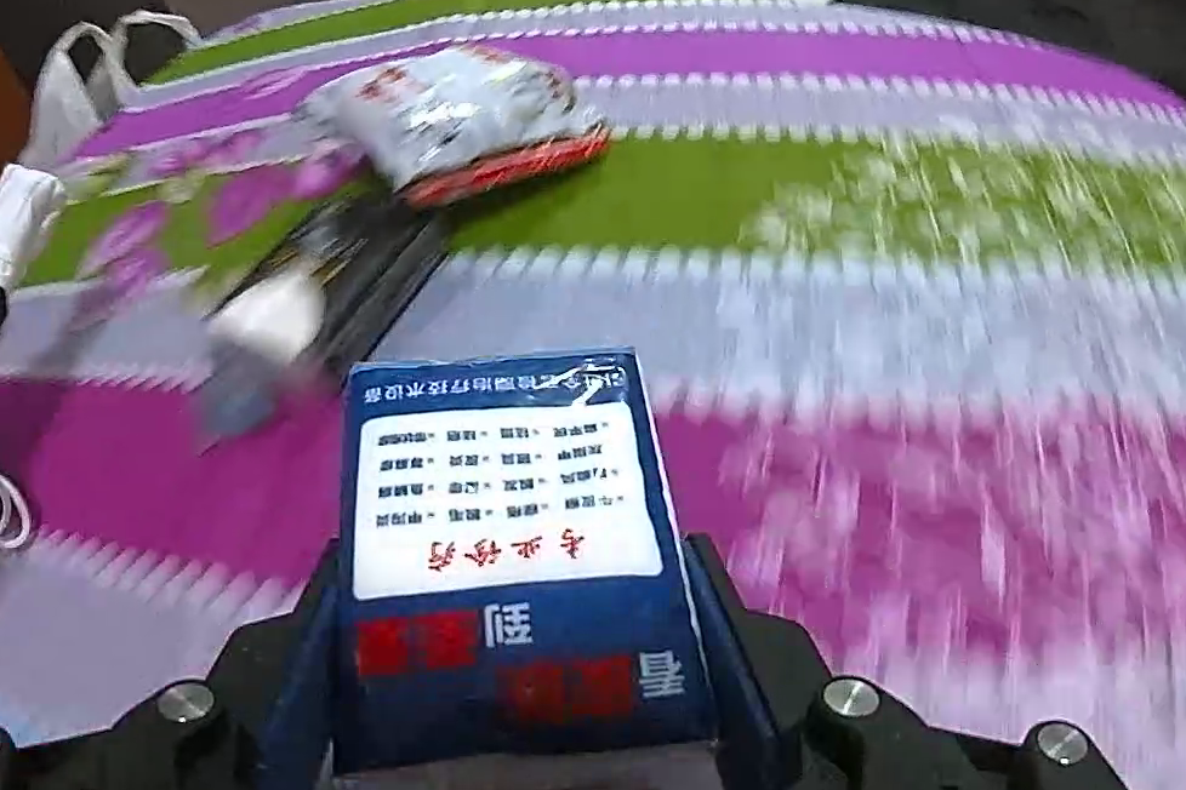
[request] Planning a pinch grasp on the blue tissue pack at pixel (511,561): how wide is it? Measure in cm. A rough figure will do.
[reply] 5cm
[request] Can you tell how far the blue tissue pack at pixel (511,561) is from the camera? Measure in cm. A rough figure will do.
[reply] 10cm
